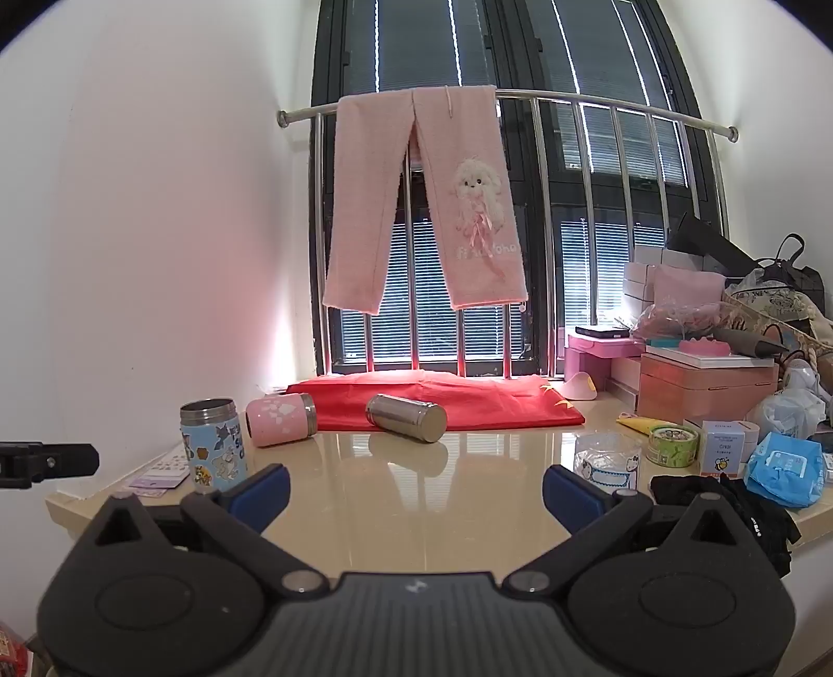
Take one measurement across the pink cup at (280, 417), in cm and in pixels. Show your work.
Actual size ≈ 8.2 cm
Endpoints: (276, 395), (286, 442)
Size in the image = √((286 - 276)² + (442 - 395)²) = 48 px
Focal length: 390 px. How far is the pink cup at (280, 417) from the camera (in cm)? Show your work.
Distance = focal length · actual size / size in the image = 390 · 8.2 / 48 = 66.6 cm
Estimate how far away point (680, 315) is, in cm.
61.0
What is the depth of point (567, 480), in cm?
11.2
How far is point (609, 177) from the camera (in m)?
0.974
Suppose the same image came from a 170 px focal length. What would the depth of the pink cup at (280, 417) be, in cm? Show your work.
Distance = focal length · actual size / size in the image = 170 · 8.2 / 48 = 29.0 cm
